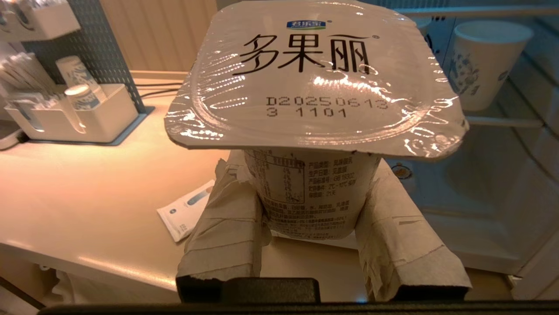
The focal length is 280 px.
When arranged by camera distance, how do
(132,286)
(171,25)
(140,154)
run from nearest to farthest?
1. (132,286)
2. (140,154)
3. (171,25)

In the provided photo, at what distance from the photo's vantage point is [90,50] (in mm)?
741

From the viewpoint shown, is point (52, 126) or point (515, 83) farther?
point (52, 126)

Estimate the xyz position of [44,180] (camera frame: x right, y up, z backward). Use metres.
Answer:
(-0.558, -0.049, -0.667)

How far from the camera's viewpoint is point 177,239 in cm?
49.5

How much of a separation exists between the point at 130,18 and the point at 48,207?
0.669 m

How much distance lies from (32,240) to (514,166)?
2.643 ft

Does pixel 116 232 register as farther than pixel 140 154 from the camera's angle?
No

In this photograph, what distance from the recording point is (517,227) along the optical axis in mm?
361

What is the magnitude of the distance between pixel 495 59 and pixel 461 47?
0.036 metres

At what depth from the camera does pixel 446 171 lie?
0.485 m

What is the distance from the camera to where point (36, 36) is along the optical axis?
0.628 metres

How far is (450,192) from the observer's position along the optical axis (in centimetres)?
45.0

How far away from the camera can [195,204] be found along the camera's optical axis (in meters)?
0.551

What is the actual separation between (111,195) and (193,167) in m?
0.178

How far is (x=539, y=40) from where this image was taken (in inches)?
12.90

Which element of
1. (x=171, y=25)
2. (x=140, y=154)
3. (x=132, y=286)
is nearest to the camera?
(x=132, y=286)

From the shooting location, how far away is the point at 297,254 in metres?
0.456

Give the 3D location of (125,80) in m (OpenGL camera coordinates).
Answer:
(-0.429, 0.219, -0.784)

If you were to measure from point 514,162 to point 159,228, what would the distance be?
1.866 feet

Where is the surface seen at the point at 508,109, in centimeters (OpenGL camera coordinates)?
(31.0, 6.8, -38.1)

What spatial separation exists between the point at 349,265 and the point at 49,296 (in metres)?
1.102

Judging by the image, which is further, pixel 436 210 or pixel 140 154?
pixel 140 154
